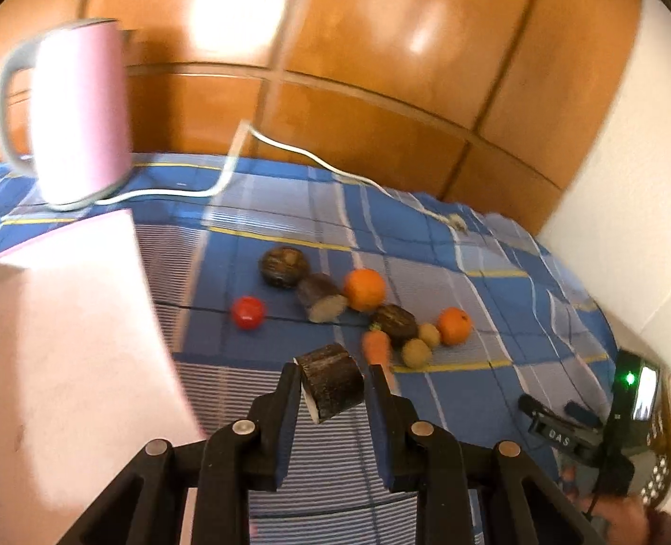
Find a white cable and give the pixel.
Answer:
(286, 148)

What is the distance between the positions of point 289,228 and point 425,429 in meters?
0.294

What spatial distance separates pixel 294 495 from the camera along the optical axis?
136 millimetres

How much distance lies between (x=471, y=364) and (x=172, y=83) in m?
0.577

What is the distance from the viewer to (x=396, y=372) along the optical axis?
0.234 meters

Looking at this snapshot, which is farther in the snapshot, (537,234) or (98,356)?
(537,234)

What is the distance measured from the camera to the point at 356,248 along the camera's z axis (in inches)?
13.80

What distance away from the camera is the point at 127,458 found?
114mm

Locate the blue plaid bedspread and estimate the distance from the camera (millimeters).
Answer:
(476,268), 406 millimeters

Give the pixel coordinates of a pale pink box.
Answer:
[73, 368]

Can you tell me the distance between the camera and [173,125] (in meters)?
0.395

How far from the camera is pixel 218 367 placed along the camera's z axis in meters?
0.188

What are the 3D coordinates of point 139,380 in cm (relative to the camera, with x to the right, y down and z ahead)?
(-13.3, 7.0, 15.4)

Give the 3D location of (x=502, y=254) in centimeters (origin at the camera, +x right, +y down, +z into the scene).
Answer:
(32.1, -3.9, 49.6)

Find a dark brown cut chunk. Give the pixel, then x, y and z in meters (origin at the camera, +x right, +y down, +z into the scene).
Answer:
[334, 385], at (-0.001, 0.048, 0.118)

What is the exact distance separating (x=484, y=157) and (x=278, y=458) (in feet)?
2.098

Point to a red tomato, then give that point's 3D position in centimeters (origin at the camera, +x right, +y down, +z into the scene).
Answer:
[248, 312], at (-6.5, 3.0, 21.1)

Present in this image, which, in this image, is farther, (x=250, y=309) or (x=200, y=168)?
(x=200, y=168)

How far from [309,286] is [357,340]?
6.3 cm

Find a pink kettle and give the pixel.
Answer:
(78, 112)

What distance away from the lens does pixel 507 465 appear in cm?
5.1

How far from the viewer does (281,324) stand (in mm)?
237
